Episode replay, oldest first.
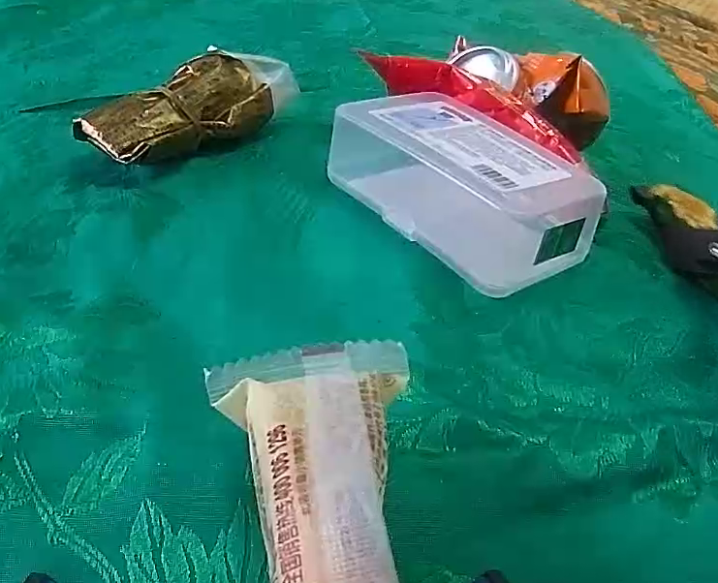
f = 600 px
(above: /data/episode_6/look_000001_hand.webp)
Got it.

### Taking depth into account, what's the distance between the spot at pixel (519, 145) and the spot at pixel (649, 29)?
72 centimetres

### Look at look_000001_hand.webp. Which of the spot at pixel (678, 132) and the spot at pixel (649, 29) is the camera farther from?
the spot at pixel (649, 29)

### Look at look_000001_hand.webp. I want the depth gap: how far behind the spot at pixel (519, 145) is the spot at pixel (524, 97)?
5 centimetres

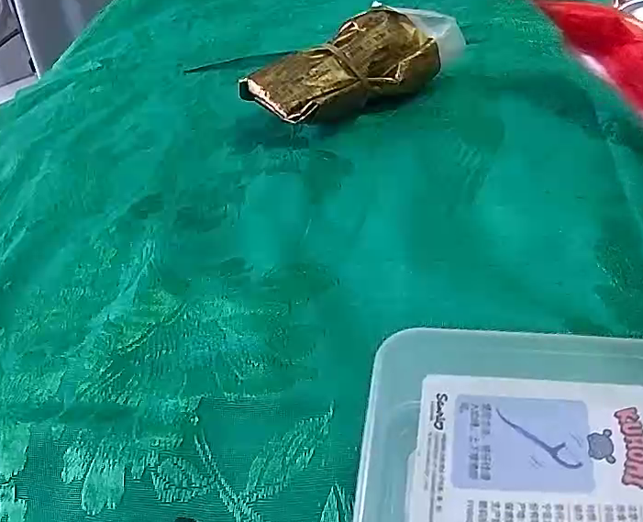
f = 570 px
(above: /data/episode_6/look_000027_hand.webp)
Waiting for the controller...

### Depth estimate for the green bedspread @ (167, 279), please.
17 centimetres

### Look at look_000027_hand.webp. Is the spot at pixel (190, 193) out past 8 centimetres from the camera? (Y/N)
Y

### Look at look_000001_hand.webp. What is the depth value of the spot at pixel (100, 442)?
13 centimetres

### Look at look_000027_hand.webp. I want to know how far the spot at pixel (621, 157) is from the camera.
19 centimetres

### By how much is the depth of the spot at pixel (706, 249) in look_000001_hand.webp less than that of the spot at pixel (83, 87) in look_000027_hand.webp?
11 centimetres

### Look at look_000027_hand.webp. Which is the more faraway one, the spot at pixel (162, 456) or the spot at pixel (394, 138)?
the spot at pixel (394, 138)

